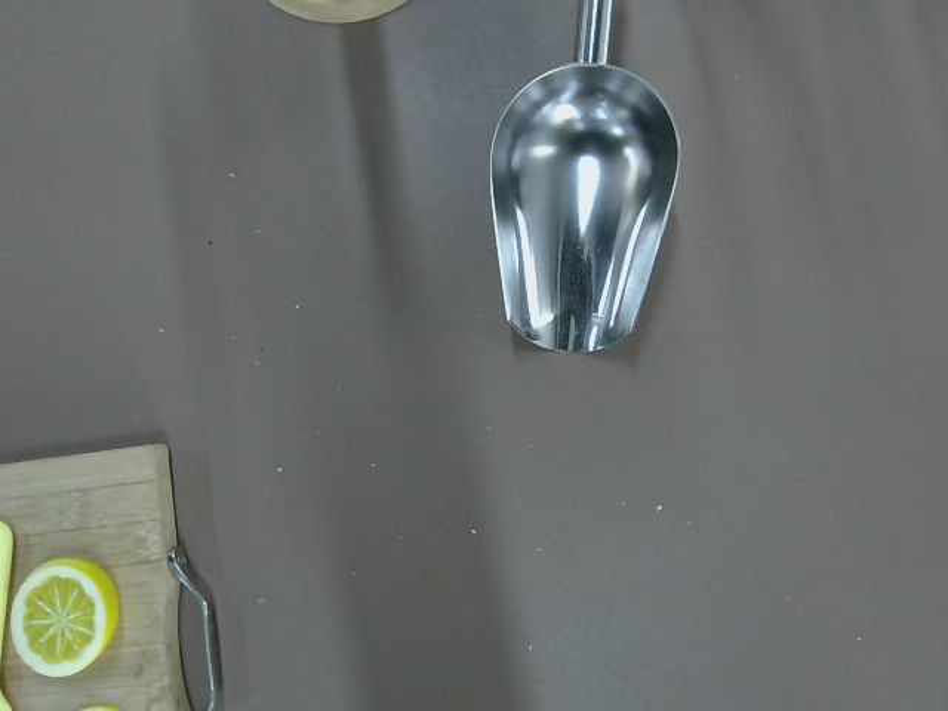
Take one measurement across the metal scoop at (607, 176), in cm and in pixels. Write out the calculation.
Physical size ~ 9.6 cm
Endpoints: (491, 176), (677, 176)
Size in the image = 677 - 491 = 186 px
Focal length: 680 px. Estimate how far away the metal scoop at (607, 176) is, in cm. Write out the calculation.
Distance = focal length * physical size / size in the image = 680 * 9.6 / 186 = 35.1 cm
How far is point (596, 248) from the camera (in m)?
0.36
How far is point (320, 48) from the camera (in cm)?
41.6
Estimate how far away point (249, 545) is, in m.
0.40
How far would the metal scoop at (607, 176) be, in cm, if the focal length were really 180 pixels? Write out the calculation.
Distance = focal length * physical size / size in the image = 180 * 9.6 / 186 = 9.3 cm
